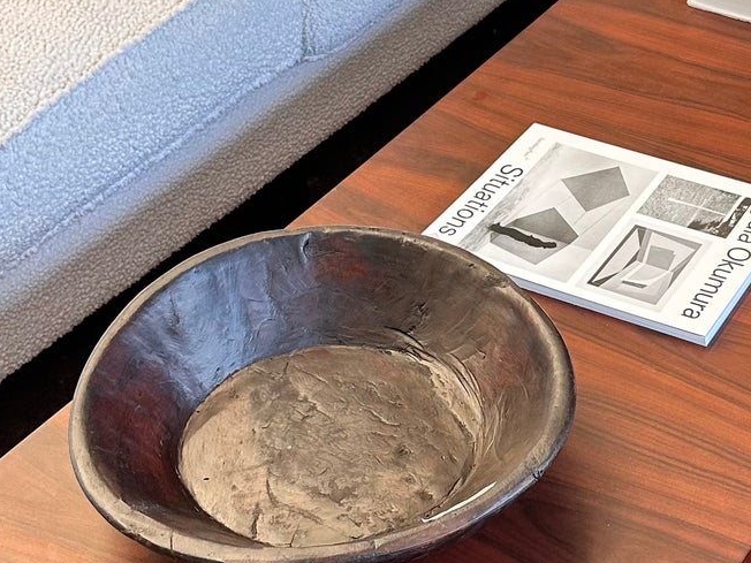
[INFO] the carved wooden bowl z distance from camera: 1.80 metres.
[INFO] estimated depth of the rosewood coffee table: 1.78 metres.
